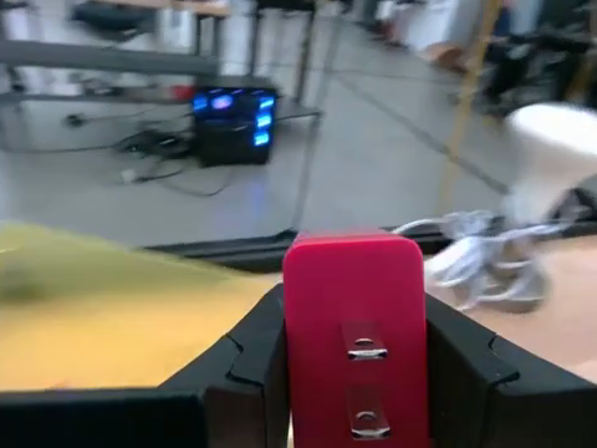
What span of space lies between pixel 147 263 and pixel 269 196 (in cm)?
197.1

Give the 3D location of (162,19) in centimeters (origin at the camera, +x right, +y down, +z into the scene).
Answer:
(-90.2, -135.9, 268.8)

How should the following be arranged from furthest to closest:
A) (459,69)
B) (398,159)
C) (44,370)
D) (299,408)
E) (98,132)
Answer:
(459,69)
(398,159)
(98,132)
(44,370)
(299,408)

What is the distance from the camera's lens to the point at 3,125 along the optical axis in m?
2.26

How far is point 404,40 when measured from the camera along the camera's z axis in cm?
574.0

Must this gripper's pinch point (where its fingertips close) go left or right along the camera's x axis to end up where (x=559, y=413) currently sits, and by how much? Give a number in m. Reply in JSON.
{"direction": "right", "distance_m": 0.017}

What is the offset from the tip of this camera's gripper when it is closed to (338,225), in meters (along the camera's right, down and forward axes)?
(0.196, -0.010, 1.958)

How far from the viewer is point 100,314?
0.29 meters

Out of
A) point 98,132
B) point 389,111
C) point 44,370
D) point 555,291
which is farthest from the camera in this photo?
point 389,111

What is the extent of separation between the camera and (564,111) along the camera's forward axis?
325 mm

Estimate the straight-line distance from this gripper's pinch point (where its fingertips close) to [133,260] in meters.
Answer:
0.20

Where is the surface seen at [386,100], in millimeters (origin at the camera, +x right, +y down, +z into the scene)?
(920, -1295, 4204)

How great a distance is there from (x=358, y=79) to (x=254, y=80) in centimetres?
276.0

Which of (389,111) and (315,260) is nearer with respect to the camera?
(315,260)

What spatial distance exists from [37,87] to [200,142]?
1.11 meters

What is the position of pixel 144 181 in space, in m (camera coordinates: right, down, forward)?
(-0.815, -0.228, 2.157)

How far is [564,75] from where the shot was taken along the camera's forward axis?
12.444 ft

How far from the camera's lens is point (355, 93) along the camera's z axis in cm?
420.7

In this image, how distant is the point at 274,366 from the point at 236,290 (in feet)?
0.65

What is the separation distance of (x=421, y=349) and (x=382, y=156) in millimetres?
2978

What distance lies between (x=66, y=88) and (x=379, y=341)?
2984 mm

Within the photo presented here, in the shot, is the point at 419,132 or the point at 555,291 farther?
the point at 419,132

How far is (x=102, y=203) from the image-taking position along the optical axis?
6.347ft

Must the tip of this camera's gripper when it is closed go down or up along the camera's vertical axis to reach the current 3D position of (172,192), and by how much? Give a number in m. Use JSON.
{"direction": "up", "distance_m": 0.184}

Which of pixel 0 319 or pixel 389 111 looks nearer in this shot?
pixel 0 319

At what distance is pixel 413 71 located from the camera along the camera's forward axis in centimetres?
533.7

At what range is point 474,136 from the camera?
3.70 m
